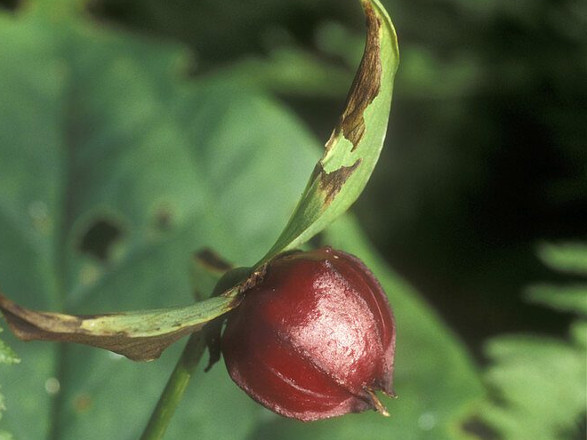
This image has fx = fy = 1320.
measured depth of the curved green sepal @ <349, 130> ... 131mm
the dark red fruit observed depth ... 135mm
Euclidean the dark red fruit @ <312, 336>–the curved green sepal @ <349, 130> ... 21mm
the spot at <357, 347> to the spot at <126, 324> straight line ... 25mm
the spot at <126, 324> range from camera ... 124mm
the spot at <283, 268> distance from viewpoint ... 136mm
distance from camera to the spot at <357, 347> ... 136mm
